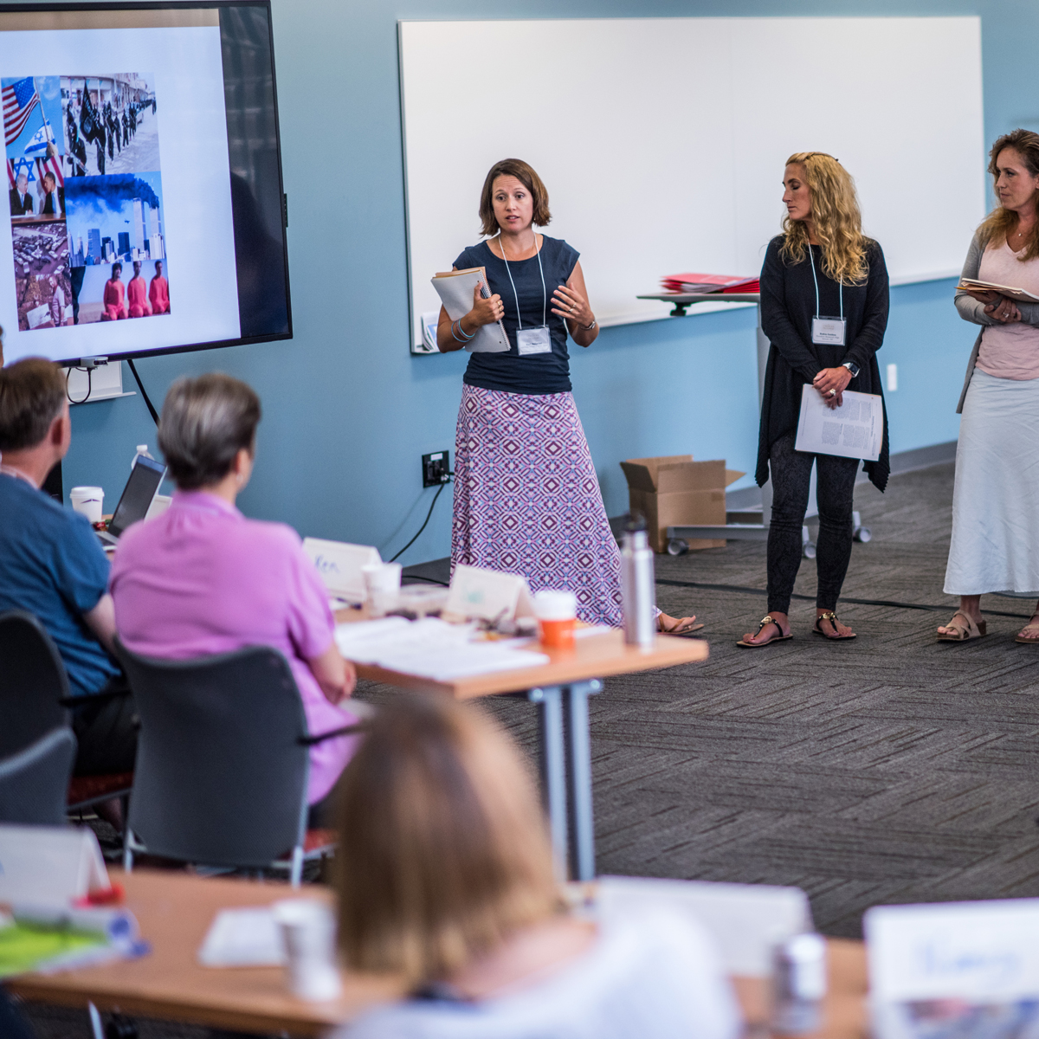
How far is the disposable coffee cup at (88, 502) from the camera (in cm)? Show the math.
Endpoints: (91, 486), (91, 524)
Real size: about 10.8 cm
Size in pixels = 524 - 486 = 38 px
Focal length: about 2970 px
Distance from the camera = focal length * real size / size in pixels = 2970 * 10.8 / 38 = 844.1 cm
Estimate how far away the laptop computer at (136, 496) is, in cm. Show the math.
Endpoints: (154, 460), (109, 550)
Real size: about 27.3 cm
Size in pixels = sqrt((154 - 109)^2 + (550 - 460)^2) = 101 px
Distance from the camera = focal length * real size / size in pixels = 2970 * 27.3 / 101 = 802.8 cm
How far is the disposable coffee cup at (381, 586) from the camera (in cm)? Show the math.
Endpoints: (380, 562), (380, 616)
Real size: about 11.3 cm
Size in pixels = 616 - 562 = 54 px
Distance from the camera = focal length * real size / size in pixels = 2970 * 11.3 / 54 = 621.5 cm
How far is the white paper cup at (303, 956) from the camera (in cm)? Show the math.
Endpoints: (301, 899), (321, 1001)
Real size: about 10.4 cm
Size in pixels = sqrt((321 - 301)^2 + (1001 - 899)^2) = 104 px
Distance from the camera = focal length * real size / size in pixels = 2970 * 10.4 / 104 = 297.0 cm
